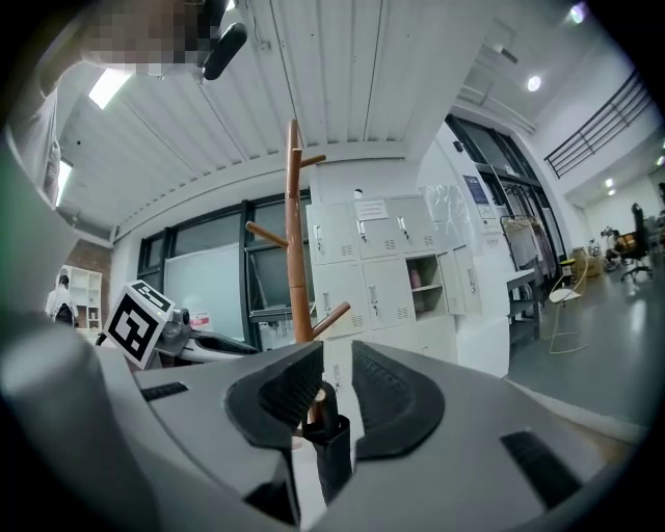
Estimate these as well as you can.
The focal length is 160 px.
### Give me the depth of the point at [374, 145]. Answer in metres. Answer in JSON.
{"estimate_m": 1.62}

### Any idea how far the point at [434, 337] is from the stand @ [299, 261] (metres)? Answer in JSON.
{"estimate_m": 1.06}

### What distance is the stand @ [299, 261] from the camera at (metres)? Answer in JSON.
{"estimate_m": 0.29}

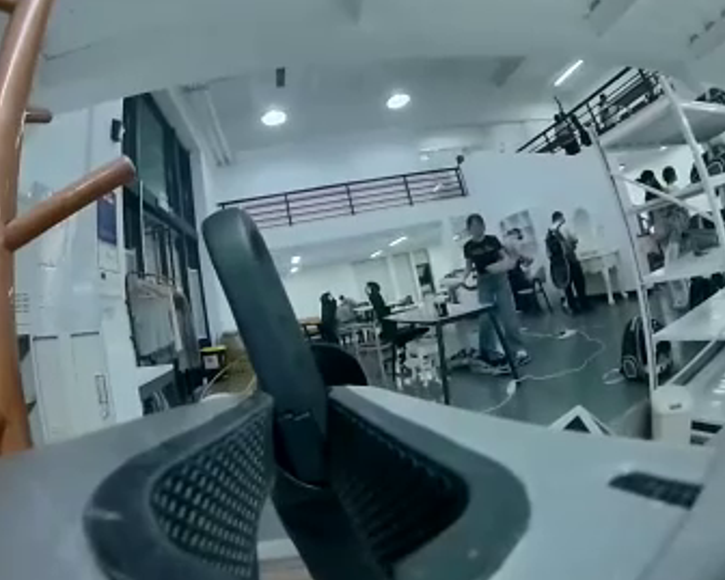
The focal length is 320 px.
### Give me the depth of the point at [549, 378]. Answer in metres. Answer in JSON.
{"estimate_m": 2.76}

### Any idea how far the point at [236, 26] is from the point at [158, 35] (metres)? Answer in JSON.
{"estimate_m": 0.44}

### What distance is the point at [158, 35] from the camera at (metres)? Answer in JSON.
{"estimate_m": 1.18}

